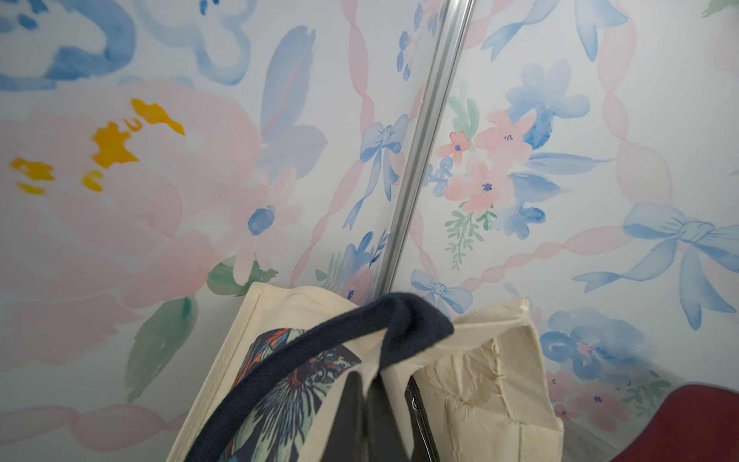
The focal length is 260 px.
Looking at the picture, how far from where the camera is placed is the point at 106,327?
18.0 cm

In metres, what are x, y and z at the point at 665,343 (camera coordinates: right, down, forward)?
(0.472, 0.157, 0.404)

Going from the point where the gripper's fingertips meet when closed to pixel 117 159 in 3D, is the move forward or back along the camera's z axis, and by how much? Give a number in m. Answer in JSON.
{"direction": "forward", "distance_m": 0.053}

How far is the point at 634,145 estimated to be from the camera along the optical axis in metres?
0.360

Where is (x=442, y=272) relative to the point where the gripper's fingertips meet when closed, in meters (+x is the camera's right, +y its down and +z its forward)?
(0.176, 0.027, 0.487)

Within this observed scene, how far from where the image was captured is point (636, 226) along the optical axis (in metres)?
0.384

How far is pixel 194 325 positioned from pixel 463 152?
477mm

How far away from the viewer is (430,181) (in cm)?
53.5

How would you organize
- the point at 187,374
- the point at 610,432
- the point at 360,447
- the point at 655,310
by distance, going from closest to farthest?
the point at 360,447
the point at 187,374
the point at 655,310
the point at 610,432

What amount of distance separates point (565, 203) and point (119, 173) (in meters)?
0.546

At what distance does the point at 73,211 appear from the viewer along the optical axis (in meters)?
0.142

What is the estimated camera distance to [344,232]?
1.361ft

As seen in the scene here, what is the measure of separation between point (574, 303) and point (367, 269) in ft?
1.254

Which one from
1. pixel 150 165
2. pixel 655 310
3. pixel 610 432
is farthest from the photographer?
pixel 610 432

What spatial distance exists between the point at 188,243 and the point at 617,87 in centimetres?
54.2

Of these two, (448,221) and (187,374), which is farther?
(448,221)

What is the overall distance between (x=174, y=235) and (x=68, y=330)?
0.256 feet

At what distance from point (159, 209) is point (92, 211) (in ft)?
0.107

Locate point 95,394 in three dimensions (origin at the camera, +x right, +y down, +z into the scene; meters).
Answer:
(-0.201, 0.110, 0.192)

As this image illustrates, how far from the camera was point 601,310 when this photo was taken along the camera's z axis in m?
0.437

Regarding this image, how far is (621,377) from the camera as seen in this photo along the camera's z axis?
448mm

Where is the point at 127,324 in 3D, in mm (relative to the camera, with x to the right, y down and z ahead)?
(-175, 61, 191)

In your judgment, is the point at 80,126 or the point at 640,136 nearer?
the point at 80,126

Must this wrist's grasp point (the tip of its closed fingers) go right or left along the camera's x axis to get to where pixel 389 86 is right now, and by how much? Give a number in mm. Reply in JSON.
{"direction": "right", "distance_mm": 35}

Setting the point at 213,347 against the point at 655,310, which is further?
the point at 655,310

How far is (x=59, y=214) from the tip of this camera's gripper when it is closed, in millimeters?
180

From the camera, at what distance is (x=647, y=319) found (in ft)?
1.336
